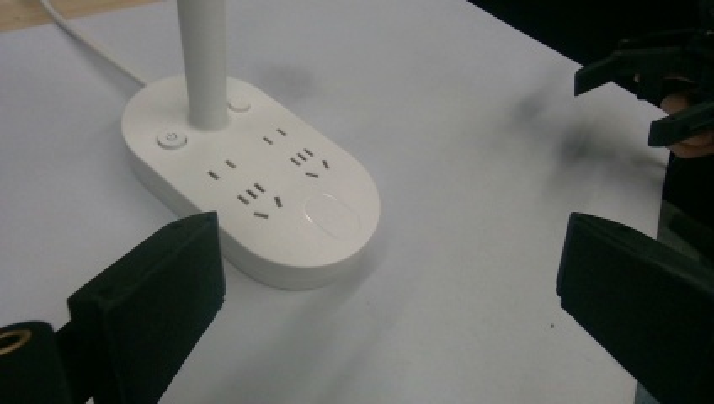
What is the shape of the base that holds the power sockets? An elongated oval with rounded ends.
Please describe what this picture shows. The picture shows a white device with power sockets, buttons and an upright post resting on a pale surface, with dark gripper jaws visible at the lower left and lower right.
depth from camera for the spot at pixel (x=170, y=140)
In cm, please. 21.5 cm
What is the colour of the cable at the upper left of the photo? The cable is white.
